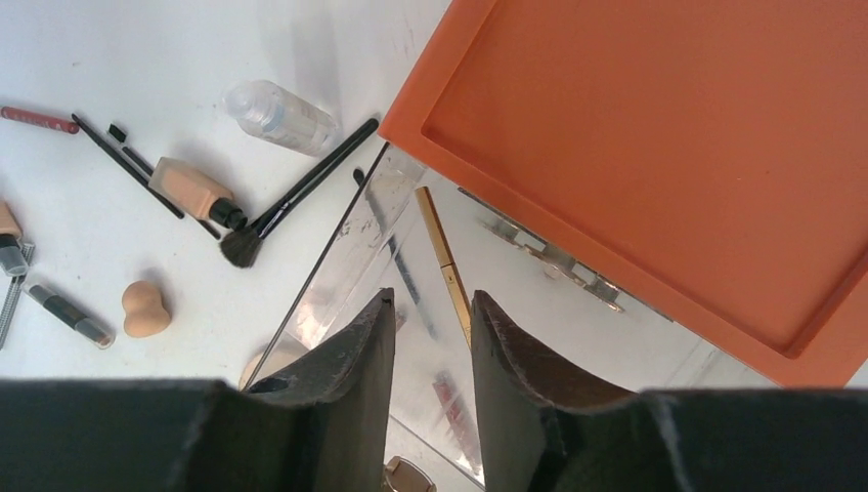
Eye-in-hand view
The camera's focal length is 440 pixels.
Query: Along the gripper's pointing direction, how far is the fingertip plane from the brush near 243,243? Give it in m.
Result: Something like 0.176 m.
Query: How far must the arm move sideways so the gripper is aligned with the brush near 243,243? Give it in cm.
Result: From here, 17.7 cm left.
